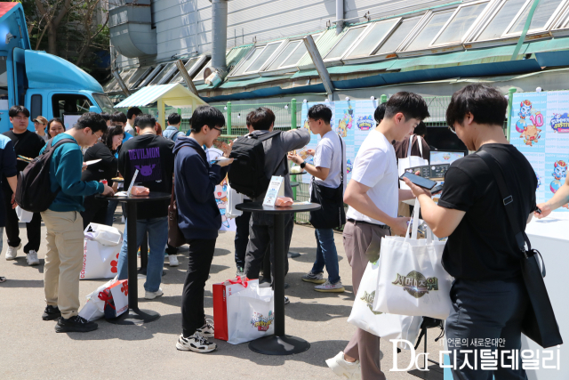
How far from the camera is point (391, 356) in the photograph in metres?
4.03

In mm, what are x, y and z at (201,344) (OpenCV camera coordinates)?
(-655, 1219, 4074)

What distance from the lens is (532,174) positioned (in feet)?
7.57

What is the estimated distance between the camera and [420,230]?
2.79 metres

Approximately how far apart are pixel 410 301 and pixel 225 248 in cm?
562

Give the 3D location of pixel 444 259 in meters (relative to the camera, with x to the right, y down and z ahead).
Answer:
(0.72, 0.31, 2.33)

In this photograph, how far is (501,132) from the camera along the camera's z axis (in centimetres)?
232

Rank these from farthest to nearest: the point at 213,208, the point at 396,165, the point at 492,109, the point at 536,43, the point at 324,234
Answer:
the point at 536,43, the point at 324,234, the point at 213,208, the point at 396,165, the point at 492,109

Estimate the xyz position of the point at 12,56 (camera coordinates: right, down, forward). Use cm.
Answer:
(-636, -311, 1206)

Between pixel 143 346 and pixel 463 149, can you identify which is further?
pixel 463 149

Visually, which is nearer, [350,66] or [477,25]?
[477,25]

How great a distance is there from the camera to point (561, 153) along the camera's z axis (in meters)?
6.10

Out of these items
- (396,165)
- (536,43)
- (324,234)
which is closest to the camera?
(396,165)

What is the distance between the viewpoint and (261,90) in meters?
13.8

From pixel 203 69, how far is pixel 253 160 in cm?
1412

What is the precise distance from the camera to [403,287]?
2383 mm

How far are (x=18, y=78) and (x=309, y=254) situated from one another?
916 cm

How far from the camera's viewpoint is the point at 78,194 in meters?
4.28

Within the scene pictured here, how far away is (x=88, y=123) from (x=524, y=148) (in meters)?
5.10

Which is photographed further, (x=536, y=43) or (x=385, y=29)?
(x=385, y=29)

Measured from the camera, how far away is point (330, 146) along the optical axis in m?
5.36

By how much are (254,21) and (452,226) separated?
51.7ft

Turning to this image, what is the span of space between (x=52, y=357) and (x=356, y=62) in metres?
9.53
